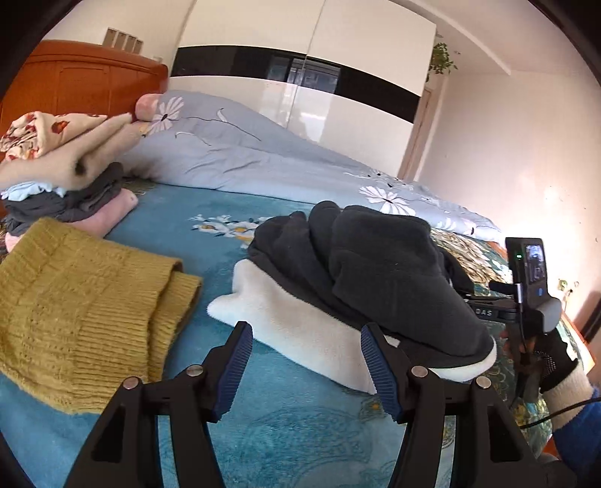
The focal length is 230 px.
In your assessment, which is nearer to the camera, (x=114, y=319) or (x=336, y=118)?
(x=114, y=319)

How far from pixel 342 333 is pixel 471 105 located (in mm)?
3379

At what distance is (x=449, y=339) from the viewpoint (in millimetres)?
169

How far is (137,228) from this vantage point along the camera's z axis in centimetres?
34.7

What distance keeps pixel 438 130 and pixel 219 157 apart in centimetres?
338.3

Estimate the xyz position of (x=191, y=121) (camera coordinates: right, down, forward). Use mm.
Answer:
(-497, -624, 783)

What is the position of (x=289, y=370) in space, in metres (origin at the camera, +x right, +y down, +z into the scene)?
(-0.014, 0.100, 0.201)

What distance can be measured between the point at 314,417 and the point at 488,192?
2698 mm

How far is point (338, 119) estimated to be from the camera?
61.55 inches

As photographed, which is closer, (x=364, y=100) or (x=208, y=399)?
(x=208, y=399)

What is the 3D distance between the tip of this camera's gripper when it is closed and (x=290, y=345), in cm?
7.9

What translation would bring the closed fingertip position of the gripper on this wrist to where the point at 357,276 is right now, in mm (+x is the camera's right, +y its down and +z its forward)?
(47, -23, 66)

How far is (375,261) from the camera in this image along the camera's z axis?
19.3cm

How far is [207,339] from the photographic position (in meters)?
0.209

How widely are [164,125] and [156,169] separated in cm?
47.7

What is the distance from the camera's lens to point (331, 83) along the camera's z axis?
1.390m

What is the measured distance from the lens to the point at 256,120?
93.1cm

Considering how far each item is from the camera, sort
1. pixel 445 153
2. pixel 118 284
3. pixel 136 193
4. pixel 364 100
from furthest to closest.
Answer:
pixel 445 153, pixel 364 100, pixel 136 193, pixel 118 284

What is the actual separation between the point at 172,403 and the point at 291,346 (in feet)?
0.490

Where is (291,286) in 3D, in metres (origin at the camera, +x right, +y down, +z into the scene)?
(-0.013, 0.025, 0.245)

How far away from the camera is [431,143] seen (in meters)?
2.748

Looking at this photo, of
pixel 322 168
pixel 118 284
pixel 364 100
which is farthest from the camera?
pixel 364 100

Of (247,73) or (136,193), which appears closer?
(136,193)

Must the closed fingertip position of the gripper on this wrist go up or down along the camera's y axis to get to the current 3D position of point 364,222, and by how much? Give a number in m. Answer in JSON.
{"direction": "up", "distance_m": 0.072}

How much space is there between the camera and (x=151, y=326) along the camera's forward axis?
0.530 feet

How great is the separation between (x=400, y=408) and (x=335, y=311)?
0.527 ft

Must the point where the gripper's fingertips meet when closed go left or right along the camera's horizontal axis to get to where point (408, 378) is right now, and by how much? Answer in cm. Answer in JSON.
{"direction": "right", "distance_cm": 3.9}
